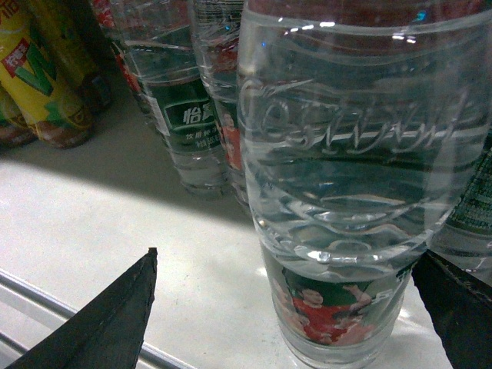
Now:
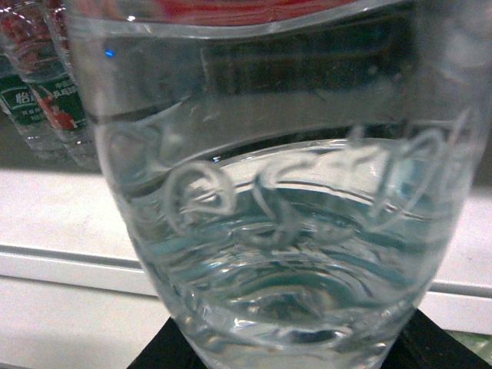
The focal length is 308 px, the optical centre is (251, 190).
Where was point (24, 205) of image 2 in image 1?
[174, 273]
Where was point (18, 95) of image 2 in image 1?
[187, 112]
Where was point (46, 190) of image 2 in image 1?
[201, 249]
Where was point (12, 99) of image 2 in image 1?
[179, 117]
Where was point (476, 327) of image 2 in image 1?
out of view
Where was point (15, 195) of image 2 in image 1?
[160, 249]
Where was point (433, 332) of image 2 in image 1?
on the gripper
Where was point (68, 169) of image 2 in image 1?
[227, 214]
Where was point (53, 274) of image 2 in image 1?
out of view
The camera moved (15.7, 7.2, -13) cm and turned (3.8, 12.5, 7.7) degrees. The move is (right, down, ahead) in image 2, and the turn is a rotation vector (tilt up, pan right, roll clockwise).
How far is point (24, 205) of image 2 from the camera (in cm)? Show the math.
In image 1: (174, 273)
Lens distortion: small
Corrected for the turn = (174, 273) rotated by (-3.8, -12.5, -7.7) degrees = (110, 319)
Disparity in y = 319 - 205 = 114 px
Pixels from centre = 319 - 190 = 129 px
Depth = (focal length * move down - pixels from centre * move ahead) / disparity = (308 * 7.2 - 129 * (-13)) / 114 = (2217.6 - (-1677)) / 114 = 3894.6 / 114 = 34.2 cm
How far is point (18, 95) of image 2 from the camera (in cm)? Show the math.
In image 1: (187, 112)
Lens distortion: small
Corrected for the turn = (187, 112) rotated by (-3.8, -12.5, -7.7) degrees = (105, 143)
Disparity in x = 105 - 18 = 87 px
Pixels from centre = 105 - 251 = -146 px
Depth = (focal length * move right - pixels from centre * move ahead) / disparity = (308 * 15.7 - (-146) * (-13)) / 87 = (4835.6 - 1898) / 87 = 2937.6 / 87 = 33.8 cm
